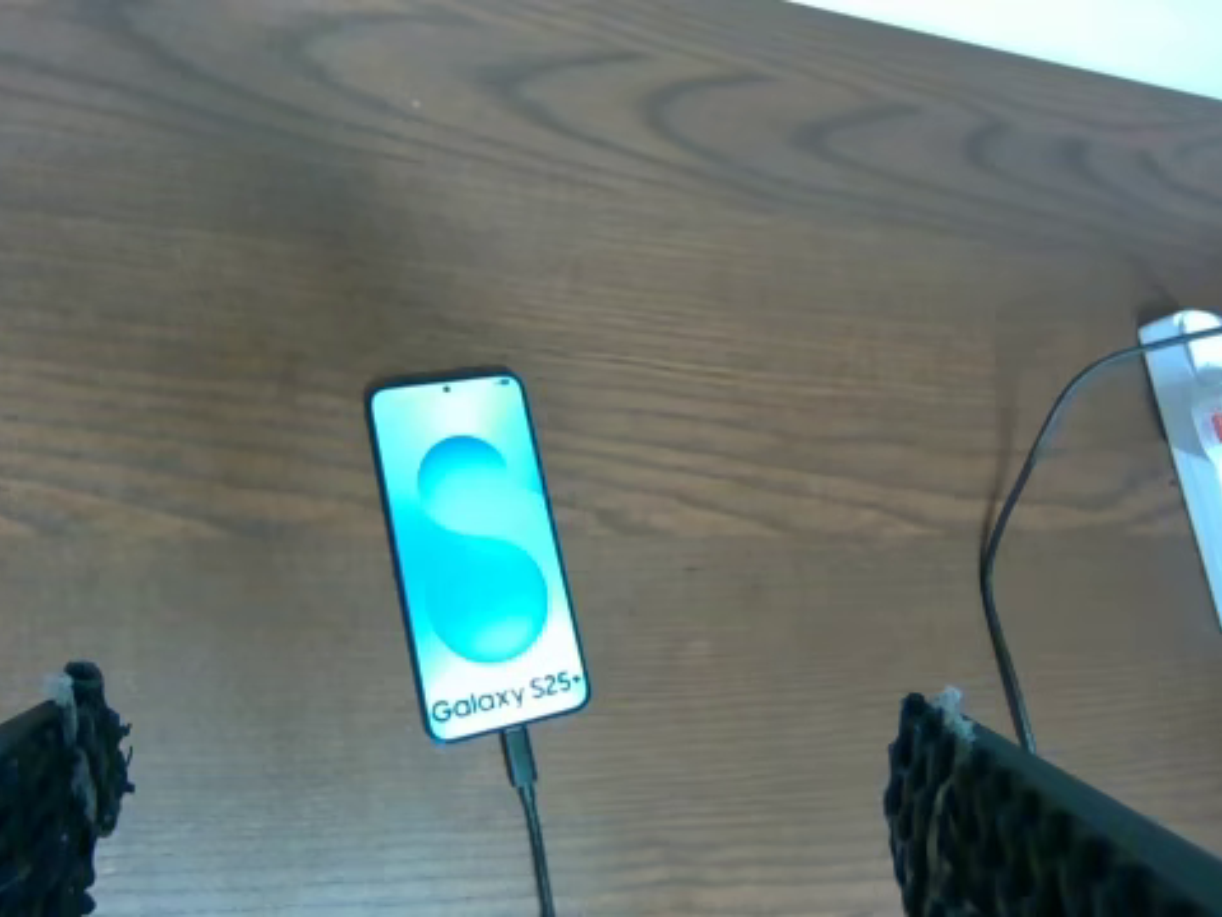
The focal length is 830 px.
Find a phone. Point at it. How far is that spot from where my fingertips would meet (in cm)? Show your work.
Where the fingertips would meet: at (505, 751), depth ~ 9.5 cm
Phone: at (497, 661), depth ~ 35.7 cm
Ahead = object depth - fingertip depth = 35.7 - 9.5 = 26.2 cm
Right of the fingertips ~ -0.6 cm
Down from the fingertips ~ 5.3 cm
Total distance = sqrt(ahead**2 + right**2 + down**2) = sqrt(26.2**2 + (-0.6)**2 + 5.3**2) = 26.7 cm
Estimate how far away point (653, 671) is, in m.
0.386
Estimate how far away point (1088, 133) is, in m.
0.595
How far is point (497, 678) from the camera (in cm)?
35.5
